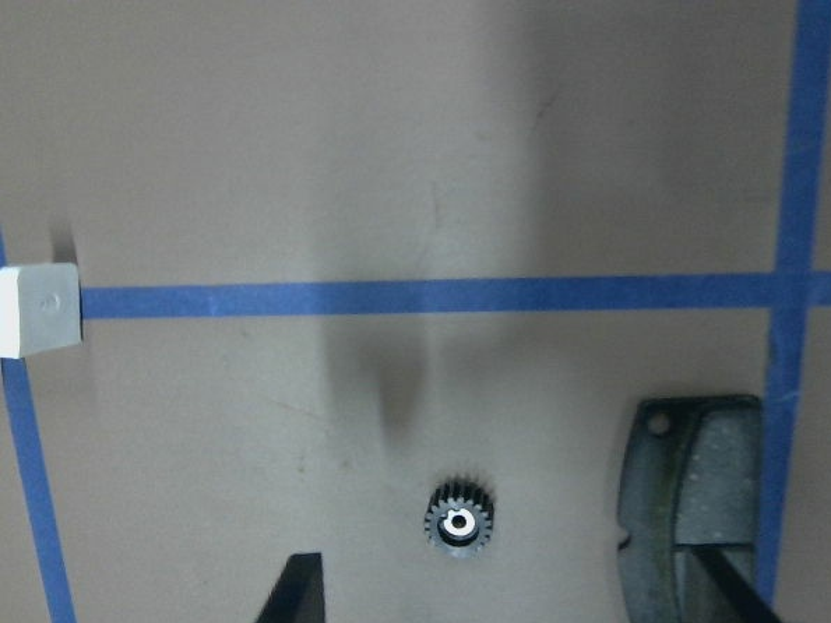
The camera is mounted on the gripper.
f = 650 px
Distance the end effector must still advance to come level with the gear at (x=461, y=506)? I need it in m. Close to 0.051 meters.
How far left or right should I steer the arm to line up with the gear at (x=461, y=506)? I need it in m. 0.009 meters to the left, approximately.
